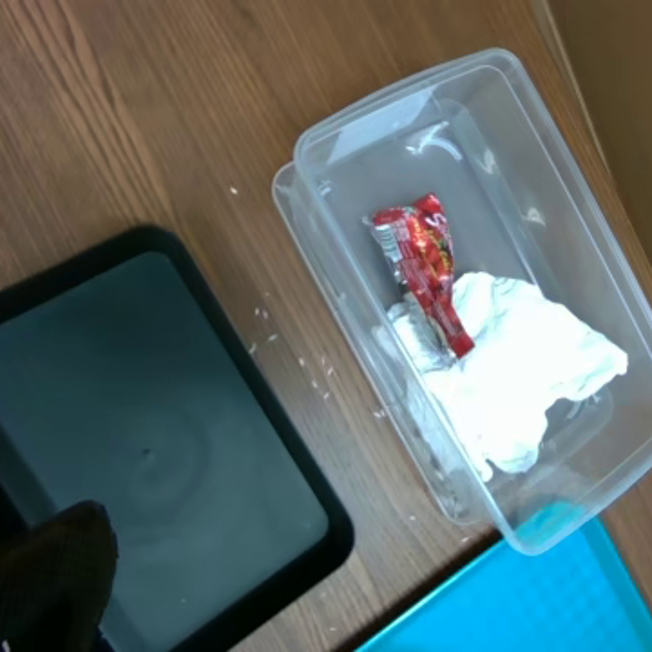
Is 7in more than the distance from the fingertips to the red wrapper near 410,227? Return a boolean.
false
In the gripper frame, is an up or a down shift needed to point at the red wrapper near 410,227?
down
